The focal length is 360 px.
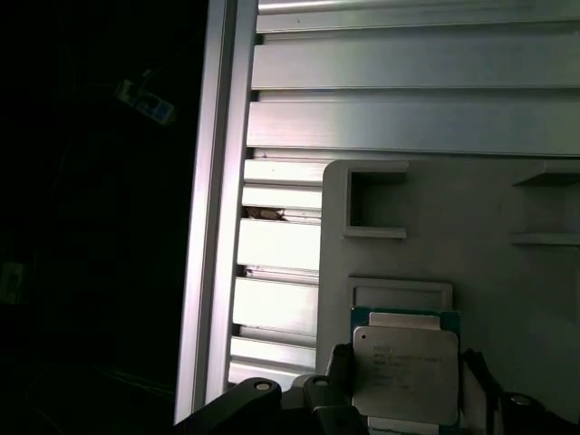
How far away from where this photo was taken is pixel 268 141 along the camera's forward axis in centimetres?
23.0

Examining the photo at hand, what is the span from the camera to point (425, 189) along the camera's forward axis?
0.668 ft

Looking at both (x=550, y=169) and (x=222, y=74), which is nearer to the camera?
(x=550, y=169)

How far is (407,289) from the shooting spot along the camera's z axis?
0.193 meters

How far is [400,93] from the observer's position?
21.5 cm

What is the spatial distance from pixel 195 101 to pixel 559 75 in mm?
1034

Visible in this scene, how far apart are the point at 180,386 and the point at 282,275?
0.099m

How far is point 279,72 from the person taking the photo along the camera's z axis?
0.756ft

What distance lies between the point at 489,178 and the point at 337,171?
8.4 cm

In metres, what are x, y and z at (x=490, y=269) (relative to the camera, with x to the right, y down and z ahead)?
(0.110, 0.025, 0.194)

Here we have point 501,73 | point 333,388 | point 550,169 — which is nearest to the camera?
point 333,388

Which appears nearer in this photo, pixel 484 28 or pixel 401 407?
pixel 401 407

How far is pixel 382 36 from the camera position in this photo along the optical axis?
219mm

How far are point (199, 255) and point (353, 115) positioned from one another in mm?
131

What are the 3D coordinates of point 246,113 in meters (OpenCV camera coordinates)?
(-0.027, -0.072, 0.233)

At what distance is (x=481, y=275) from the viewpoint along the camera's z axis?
0.195m

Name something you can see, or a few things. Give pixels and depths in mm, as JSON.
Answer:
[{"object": "cpu", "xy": [406, 375], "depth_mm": 126}]

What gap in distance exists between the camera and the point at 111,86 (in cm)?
115.8
